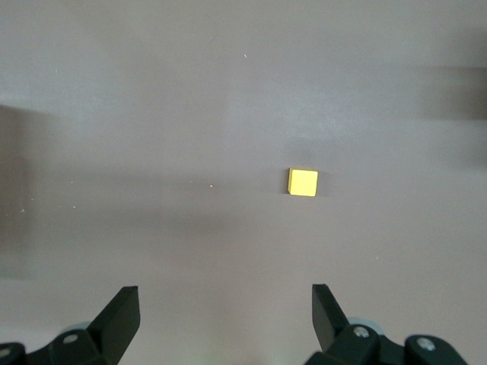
Q: how far do my fingers have to go to hit the small bright yellow block at pixel (303,180), each way
Answer in millimetres. No need to be exact. Digits only. Positive means right and down and forward.
A: (127, -18, 412)
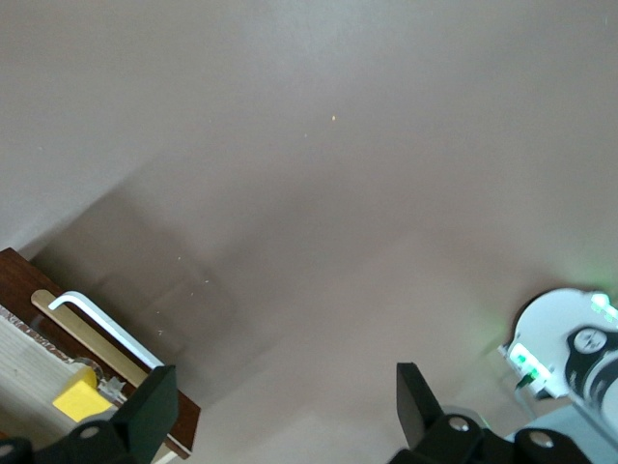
Q: how far do my fingers have to go to hit the small bright yellow block at pixel (80,401), each way
Answer in millimetres. No need to be exact. Digits only. Use signs: + is right and down and forward.
A: (-260, 170, 258)
